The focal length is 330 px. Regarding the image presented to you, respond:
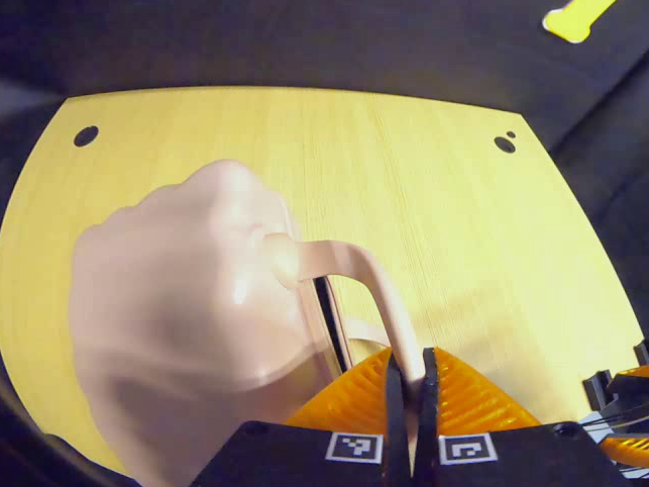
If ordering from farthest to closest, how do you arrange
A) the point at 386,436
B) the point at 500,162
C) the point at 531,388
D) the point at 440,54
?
the point at 500,162 → the point at 440,54 → the point at 531,388 → the point at 386,436

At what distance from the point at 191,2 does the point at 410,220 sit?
47.9 centimetres

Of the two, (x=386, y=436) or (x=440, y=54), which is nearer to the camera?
(x=386, y=436)

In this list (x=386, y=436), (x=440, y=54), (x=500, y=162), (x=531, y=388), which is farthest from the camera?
(x=500, y=162)

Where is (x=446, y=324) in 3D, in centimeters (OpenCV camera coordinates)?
(14.1, 11.5, 36.0)

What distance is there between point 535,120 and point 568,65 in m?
0.198

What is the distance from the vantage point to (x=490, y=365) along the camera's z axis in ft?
1.095

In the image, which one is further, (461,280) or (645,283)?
(645,283)

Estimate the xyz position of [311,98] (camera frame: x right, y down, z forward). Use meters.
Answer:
(-0.038, -0.296, 0.540)

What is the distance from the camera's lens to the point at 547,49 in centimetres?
37.3

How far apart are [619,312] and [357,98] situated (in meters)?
0.683

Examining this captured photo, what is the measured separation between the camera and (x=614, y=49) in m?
0.320

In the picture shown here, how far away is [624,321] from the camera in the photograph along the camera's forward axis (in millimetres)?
380

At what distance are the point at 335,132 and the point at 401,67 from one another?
6.82 inches

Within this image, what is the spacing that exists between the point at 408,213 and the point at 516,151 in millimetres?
349

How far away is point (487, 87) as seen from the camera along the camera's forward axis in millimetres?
499

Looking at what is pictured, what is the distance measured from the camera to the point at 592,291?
40.4 cm

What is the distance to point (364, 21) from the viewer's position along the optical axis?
361mm

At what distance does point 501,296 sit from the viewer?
385 mm

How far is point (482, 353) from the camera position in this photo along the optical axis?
34.1cm

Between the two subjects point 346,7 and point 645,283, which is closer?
point 346,7

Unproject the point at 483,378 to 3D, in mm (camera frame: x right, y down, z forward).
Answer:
(55, 61, 103)

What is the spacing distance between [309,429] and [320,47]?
518 millimetres
